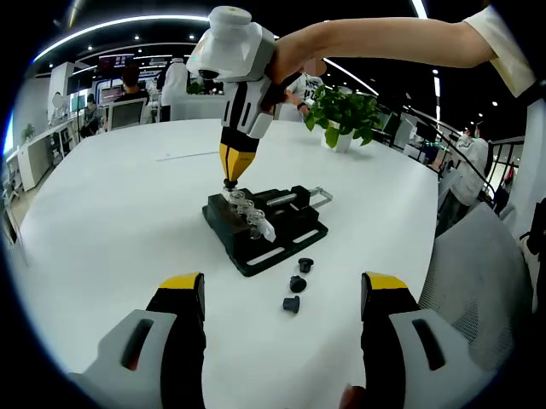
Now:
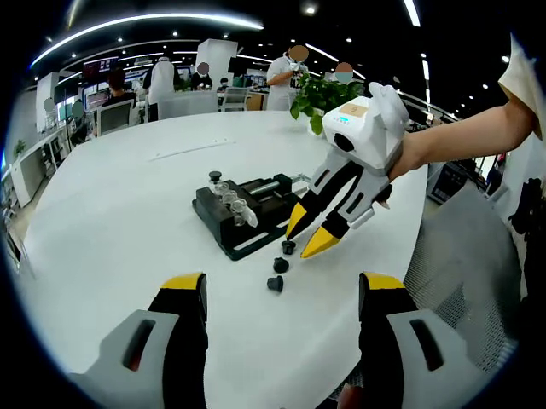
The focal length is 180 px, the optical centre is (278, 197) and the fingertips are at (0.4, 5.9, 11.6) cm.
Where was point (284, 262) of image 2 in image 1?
[301, 281]
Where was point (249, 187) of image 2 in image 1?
[264, 197]
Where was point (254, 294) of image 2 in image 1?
[268, 313]
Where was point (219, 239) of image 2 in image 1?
[231, 251]
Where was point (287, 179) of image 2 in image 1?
[306, 191]
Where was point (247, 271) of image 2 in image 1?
[261, 288]
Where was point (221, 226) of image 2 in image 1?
[234, 238]
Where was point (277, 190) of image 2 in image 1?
[294, 203]
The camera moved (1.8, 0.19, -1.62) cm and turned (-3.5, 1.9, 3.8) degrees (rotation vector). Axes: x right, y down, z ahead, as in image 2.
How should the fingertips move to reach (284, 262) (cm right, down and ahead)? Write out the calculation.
Match in image 1: (301, 281)
Lens distortion: too large to triangulate
Estimated depth ~ 20.1 cm
Right of the camera ~ 0.6 cm
Down from the camera ~ 7.6 cm
From the fingertips = (right, down, depth) - fingertips = (0.6, 7.6, 20.1) - (0.4, 5.9, 11.6) = (0.2, 1.7, 8.5) cm
Would closing now pinch that exact spot? no
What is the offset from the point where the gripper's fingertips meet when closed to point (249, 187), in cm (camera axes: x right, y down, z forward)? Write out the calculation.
Match in image 1: (264, 197)
Lens distortion: small
Without the rotation = (264, 197) rotated by (3.5, -1.9, -3.8) degrees = (258, 187)
Parallax in x = 258 - 249 = 9 px, too small to triangulate
Estimated depth ~ 30.1 cm
Right of the camera ~ -5.0 cm
Down from the camera ~ -1.8 cm
From the fingertips = (right, down, depth) - fingertips = (-5.0, -1.8, 30.1) - (0.4, 5.9, 11.6) = (-5.4, -7.7, 18.5) cm
Would closing now pinch that exact spot? no
